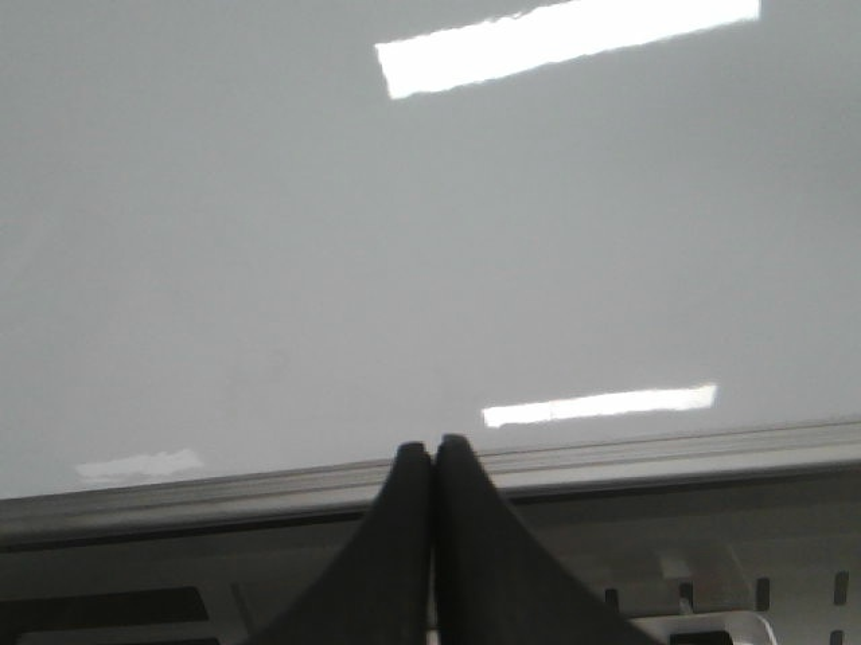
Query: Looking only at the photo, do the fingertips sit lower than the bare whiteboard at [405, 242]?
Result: yes
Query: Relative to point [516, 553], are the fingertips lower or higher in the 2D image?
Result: higher
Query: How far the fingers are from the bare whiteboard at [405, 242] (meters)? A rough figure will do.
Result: 0.21 meters
